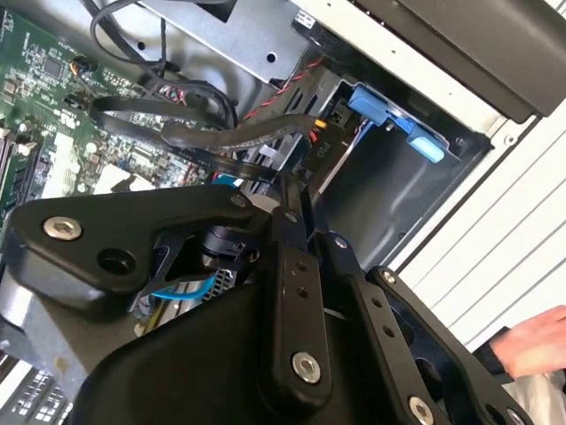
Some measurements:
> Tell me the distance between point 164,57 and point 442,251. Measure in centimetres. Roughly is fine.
~31 cm
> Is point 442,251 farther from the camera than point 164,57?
yep
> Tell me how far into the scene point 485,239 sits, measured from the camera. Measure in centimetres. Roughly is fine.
~35 cm
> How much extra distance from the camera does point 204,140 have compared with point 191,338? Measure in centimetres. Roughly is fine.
~7 cm
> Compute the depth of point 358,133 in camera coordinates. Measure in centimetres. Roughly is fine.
~16 cm
